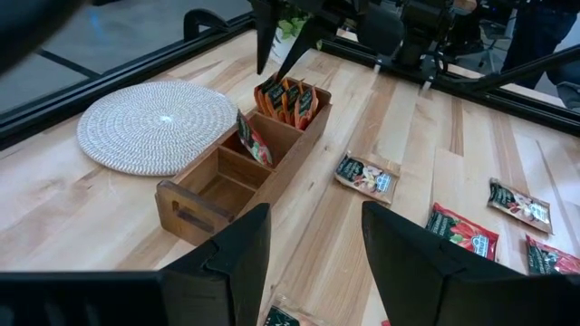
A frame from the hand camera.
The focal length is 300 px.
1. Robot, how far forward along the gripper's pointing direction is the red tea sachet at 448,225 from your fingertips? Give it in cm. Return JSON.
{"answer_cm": 19.6}
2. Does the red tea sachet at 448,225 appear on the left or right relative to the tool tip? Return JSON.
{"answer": "right"}
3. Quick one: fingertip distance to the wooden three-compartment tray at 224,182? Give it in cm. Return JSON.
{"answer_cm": 22.8}
